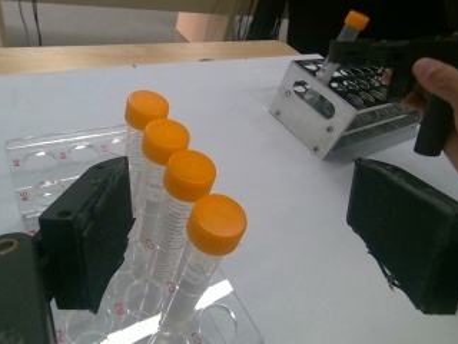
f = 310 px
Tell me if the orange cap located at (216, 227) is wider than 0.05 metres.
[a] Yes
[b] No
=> [b] No
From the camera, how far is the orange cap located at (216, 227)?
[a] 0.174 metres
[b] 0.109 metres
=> [b] 0.109 metres
